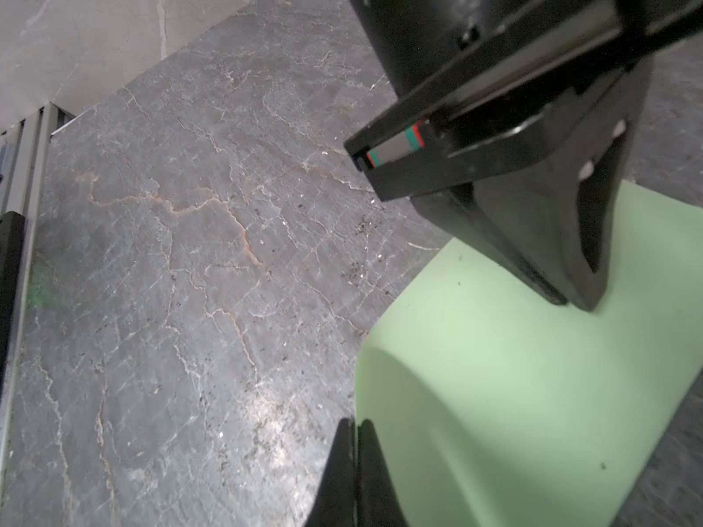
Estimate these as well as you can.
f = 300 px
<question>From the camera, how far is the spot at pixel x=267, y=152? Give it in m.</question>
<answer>Roughly 0.236 m</answer>
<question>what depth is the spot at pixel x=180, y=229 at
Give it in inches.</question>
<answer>Roughly 8.9 in</answer>
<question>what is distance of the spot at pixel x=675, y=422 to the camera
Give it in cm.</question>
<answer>Roughly 10.2 cm</answer>
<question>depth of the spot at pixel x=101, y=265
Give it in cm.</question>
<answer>Roughly 23.5 cm</answer>
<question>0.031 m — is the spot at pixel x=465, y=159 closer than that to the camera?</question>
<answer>Nope</answer>
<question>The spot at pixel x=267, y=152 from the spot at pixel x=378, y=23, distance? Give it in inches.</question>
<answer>Roughly 7.0 in</answer>
